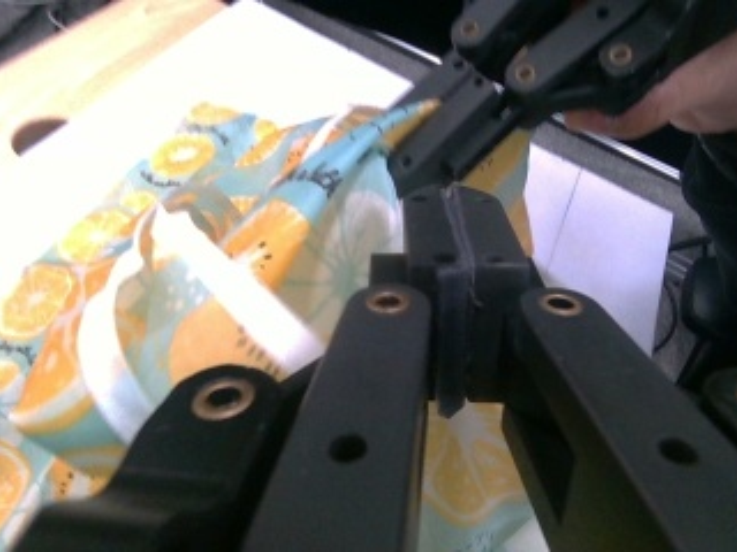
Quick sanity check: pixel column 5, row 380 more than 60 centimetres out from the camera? Nope.
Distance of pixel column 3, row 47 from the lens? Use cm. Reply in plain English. Pixel column 3, row 47 is at a depth of 126.9 centimetres.
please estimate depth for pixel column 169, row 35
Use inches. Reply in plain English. The distance from the camera to pixel column 169, row 35 is 19.9 inches.
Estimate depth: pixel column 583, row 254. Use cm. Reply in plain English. Along the camera's viewing axis, pixel column 583, row 254 is 44.3 centimetres out.
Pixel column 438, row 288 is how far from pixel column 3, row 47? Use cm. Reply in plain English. Pixel column 3, row 47 and pixel column 438, row 288 are 157.7 centimetres apart.
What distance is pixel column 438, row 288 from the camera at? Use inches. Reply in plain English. Pixel column 438, row 288 appears at a camera distance of 3.1 inches.
